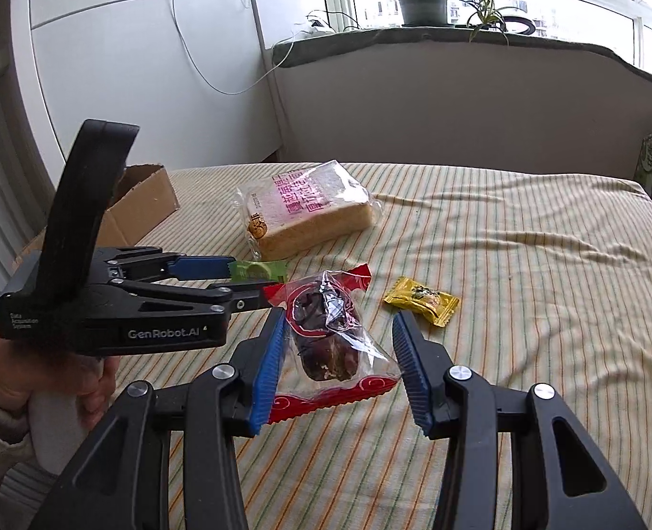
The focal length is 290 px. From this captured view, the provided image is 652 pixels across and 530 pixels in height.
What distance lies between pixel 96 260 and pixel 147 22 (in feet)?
1.745

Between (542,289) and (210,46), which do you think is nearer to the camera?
(542,289)

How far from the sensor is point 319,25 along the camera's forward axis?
2.747 ft

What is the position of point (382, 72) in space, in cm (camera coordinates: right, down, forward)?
(13.6, -46.7, 59.9)

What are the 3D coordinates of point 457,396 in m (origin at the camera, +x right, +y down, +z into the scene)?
(0.036, 0.037, 0.071)

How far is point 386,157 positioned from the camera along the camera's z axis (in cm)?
75.4

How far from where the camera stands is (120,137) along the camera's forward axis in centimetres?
8.9

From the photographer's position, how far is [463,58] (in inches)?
19.51

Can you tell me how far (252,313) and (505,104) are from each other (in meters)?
0.702

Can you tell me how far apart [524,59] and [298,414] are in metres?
0.764

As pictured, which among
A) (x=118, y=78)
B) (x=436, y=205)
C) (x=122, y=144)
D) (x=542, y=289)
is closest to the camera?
(x=122, y=144)

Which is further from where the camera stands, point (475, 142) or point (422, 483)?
point (475, 142)

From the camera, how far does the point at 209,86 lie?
21.71 inches

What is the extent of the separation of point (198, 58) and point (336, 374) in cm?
69.3

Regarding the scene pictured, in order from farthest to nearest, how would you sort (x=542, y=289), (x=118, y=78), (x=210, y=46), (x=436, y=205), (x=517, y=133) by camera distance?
(x=517, y=133) > (x=210, y=46) > (x=118, y=78) > (x=436, y=205) > (x=542, y=289)

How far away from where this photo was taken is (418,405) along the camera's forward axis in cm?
7.9

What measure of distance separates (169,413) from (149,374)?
0.461ft

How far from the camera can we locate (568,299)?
0.517ft

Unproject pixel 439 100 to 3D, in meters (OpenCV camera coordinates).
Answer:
(0.271, -0.392, 0.590)

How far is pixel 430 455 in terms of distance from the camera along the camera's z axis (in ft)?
0.379

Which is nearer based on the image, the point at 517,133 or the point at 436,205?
the point at 436,205

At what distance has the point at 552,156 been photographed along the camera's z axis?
54.6 cm

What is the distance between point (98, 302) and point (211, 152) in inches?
23.94
